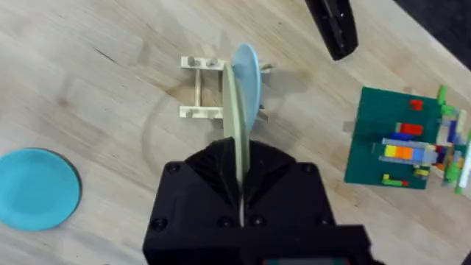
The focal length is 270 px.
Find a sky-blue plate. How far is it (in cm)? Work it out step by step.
Location: (40, 182)
Opposite edges: (40, 149), (40, 230)
Size in the image = 230 − 149 = 81 px
True size ≈ 11.4 cm
Depth = focal length × true size / size in the image = 270 × 11.4 / 81 = 38.0 cm
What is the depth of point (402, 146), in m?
0.384
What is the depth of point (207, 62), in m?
0.368
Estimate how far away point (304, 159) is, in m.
0.435
